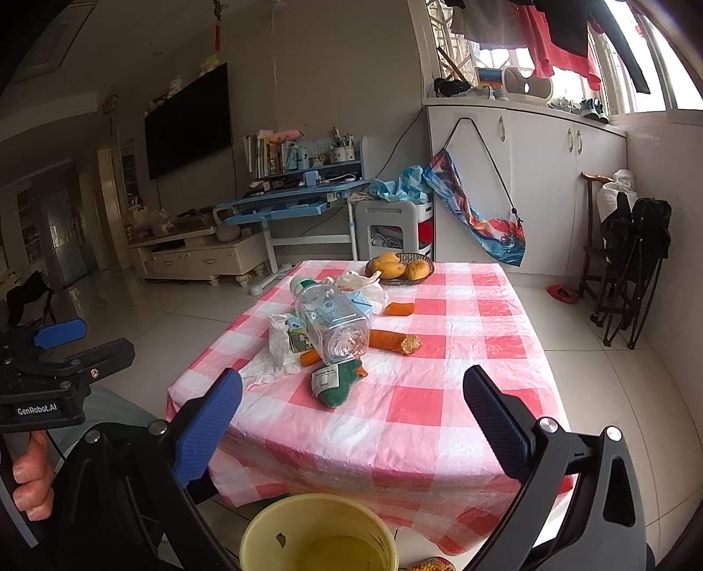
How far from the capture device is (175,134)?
1.65 m

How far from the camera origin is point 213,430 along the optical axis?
0.08 meters

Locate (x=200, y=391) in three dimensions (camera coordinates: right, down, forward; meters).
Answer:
(-0.198, 0.127, 0.299)

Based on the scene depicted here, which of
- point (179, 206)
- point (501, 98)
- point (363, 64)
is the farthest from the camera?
point (179, 206)

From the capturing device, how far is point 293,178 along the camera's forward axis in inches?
62.49

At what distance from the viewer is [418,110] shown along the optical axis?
1.22m

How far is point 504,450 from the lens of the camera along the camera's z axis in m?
0.07

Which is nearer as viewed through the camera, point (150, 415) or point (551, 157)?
point (150, 415)

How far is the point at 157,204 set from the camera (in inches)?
84.08

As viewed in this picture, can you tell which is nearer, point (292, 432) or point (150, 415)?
point (292, 432)

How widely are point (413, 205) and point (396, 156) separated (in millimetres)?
428

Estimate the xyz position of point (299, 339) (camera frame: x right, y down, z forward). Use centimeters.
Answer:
(-6.9, 5.9, 35.4)

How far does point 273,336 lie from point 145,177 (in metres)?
3.05

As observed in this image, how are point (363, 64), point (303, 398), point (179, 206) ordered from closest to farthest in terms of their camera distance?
point (303, 398), point (363, 64), point (179, 206)

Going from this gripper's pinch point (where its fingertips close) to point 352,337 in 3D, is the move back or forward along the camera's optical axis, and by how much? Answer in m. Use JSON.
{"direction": "forward", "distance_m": 0.161}

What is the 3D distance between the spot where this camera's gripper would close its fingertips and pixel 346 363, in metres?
0.17

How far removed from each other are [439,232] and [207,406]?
1.37m

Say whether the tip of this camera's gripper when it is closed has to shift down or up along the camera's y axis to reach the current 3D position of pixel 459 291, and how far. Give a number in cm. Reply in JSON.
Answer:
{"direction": "up", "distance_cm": 4.2}

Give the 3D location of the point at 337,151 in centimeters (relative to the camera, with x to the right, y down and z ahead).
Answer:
(-7.9, -80.1, 135.7)

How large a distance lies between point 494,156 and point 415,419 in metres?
1.28

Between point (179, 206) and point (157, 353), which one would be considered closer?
point (157, 353)

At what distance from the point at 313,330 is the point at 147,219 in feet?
8.29

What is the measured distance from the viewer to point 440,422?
0.24 metres

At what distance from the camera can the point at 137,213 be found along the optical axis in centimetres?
205.7

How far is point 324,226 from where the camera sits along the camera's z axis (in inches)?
66.53

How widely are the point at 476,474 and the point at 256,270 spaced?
183.7cm

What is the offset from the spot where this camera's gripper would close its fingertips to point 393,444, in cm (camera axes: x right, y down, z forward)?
(3.8, 10.3, 9.4)
